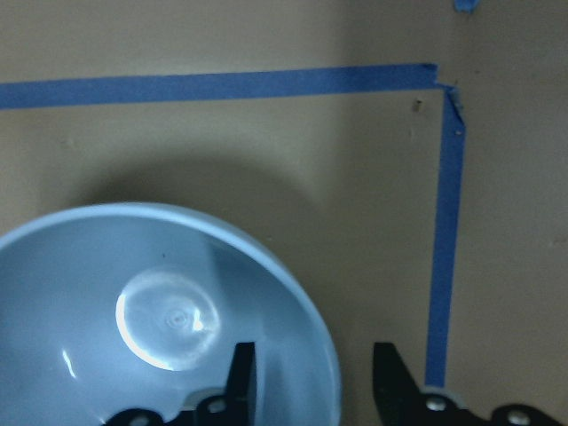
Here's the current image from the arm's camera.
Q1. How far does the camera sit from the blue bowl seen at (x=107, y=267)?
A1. 7 in

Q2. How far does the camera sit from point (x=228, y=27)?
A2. 6 in

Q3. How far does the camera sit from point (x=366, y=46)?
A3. 6 in

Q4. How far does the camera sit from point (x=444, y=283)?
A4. 7 in

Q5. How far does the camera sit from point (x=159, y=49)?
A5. 6 in

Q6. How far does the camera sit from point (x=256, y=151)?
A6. 7 in

